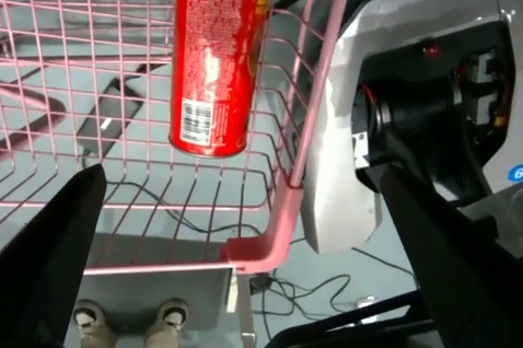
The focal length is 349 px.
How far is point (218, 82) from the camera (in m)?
0.238
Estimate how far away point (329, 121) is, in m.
0.722
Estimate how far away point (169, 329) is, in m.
1.282
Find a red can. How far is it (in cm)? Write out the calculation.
Pixel: (213, 77)
Edge pixels: (172, 69), (255, 73)
Size in the image = sqrt((255 - 172)**2 + (73 - 69)**2) = 83 px
True size ~ 5.9 cm
Depth = focal length * true size / size in the image = 349 * 5.9 / 83 = 24.8 cm
